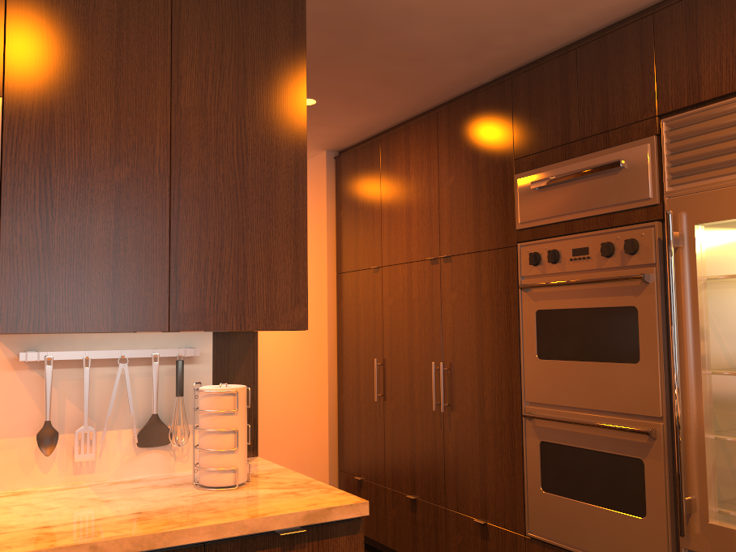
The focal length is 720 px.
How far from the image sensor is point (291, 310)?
2.26 meters

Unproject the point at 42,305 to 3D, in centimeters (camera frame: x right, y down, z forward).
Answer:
(-86, 8, 190)

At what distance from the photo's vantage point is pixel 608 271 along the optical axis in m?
2.84

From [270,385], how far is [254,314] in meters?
3.55

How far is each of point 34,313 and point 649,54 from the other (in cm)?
230

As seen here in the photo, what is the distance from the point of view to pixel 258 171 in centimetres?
223

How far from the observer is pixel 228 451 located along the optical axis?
2.09 metres

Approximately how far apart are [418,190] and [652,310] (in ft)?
5.48

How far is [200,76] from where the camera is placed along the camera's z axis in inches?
85.1

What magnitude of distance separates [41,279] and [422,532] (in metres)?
2.70

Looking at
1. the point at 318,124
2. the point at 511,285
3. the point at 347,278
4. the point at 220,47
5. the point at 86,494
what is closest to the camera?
the point at 86,494

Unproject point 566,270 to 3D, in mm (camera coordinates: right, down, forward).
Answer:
(835, -24, 3030)

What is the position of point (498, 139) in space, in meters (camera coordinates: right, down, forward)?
(0.62, -0.66, 3.45)

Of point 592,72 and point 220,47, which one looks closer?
point 220,47

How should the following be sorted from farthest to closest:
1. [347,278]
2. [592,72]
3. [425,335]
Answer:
[347,278]
[425,335]
[592,72]

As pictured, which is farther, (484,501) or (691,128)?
(484,501)

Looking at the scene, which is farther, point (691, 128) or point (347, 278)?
point (347, 278)

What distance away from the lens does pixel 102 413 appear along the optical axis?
2240 millimetres

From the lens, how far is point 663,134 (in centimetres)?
264

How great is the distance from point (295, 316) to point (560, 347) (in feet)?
4.34

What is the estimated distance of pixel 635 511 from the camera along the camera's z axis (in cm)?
271

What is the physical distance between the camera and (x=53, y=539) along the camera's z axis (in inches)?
62.9

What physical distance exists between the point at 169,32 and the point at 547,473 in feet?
7.54
